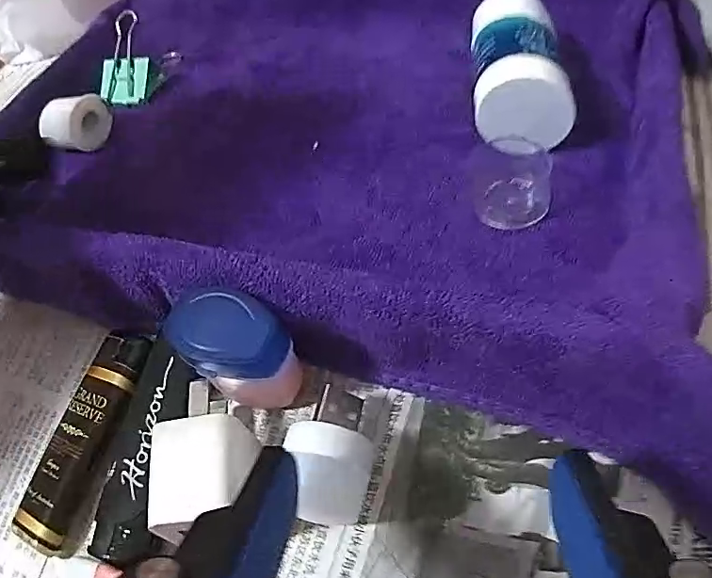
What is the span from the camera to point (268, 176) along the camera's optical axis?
0.753 feet

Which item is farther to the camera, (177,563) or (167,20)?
(167,20)

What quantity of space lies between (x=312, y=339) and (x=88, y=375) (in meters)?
0.085

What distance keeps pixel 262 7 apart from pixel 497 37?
6.46 inches

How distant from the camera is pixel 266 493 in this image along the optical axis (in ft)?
0.329

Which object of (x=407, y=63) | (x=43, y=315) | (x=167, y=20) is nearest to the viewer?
(x=43, y=315)

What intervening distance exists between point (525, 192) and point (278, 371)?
10.6 centimetres

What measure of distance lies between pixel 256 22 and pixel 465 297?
0.828ft

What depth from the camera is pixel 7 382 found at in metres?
0.202

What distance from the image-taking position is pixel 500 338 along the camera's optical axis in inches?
5.06

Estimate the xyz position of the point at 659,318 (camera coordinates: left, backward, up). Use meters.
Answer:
(-0.066, -0.115, -0.006)

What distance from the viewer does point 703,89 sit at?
223 millimetres

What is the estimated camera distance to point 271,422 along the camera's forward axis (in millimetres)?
167

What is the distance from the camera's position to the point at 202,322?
0.151m

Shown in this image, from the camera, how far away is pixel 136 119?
0.288 meters

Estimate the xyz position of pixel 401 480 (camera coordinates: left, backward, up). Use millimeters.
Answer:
(-11, -147, -51)

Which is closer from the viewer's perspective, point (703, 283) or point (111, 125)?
point (703, 283)

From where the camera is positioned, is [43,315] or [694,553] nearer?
[694,553]

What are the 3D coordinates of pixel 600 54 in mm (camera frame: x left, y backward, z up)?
(-107, -229, 108)

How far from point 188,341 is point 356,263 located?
6.5cm

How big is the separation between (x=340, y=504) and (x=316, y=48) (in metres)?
0.237

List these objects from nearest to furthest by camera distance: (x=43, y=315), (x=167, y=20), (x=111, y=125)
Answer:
(x=43, y=315)
(x=111, y=125)
(x=167, y=20)

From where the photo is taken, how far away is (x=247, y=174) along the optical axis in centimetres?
23.3
